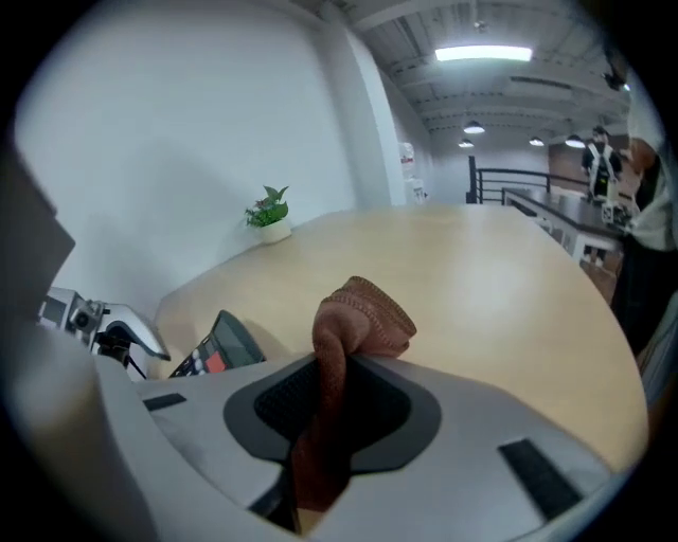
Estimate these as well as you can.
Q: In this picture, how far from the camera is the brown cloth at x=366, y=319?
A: Close to 8.2 centimetres.
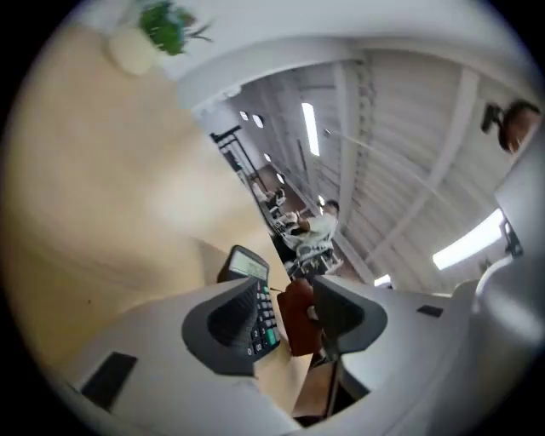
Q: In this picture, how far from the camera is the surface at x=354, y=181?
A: Close to 304.1 centimetres.
